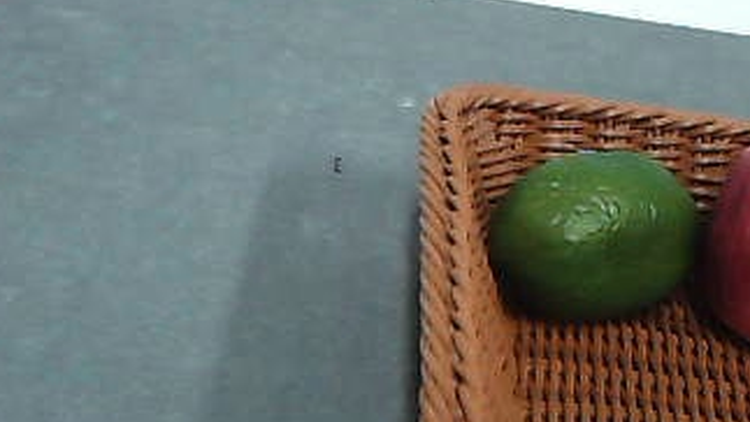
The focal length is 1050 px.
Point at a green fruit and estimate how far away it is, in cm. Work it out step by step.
Pixel: (595, 228)
Endpoints: (594, 151), (594, 318)
Size in the image = 318 − 151 = 167 px
Physical size ≈ 5.7 cm
Distance from the camera = focal length × physical size / size in the image = 1050 × 5.7 / 167 = 35.8 cm
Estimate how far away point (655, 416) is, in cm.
33.4
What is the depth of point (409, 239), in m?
0.426
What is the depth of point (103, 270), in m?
0.373
